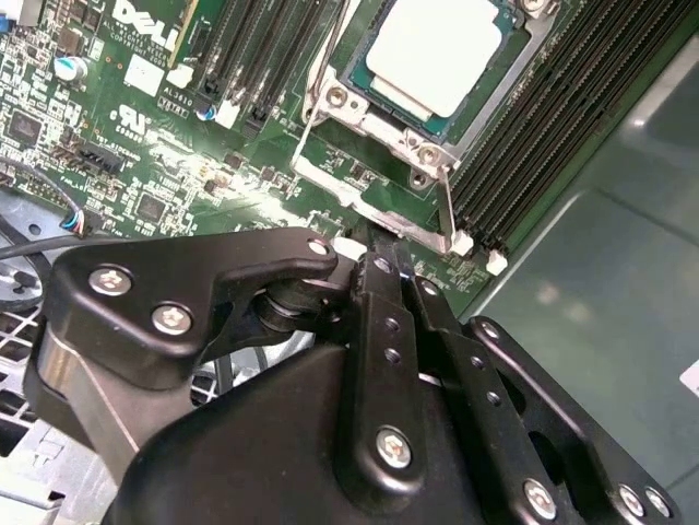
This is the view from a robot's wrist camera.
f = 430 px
spatial distance the spot at pixel (x=271, y=117) to the spot at pixel (x=256, y=435) (inches): 6.1
the socket near (x=332, y=100) distance from lens (inches): 7.0
depth excess of the spot at pixel (x=206, y=43) over the spot at pixel (x=256, y=435) (inches): 4.1
the cpu near (x=438, y=54) depth estimate (inches): 6.7
distance between the socket near (x=332, y=100) and the spot at pixel (x=147, y=478) (inches): 6.2
distance camera to the spot at pixel (x=571, y=170) (inches): 7.9
the spot at pixel (x=599, y=129) depth from viewpoint (inches): 7.6
camera depth of the spot at pixel (x=271, y=117) (inches): 7.4
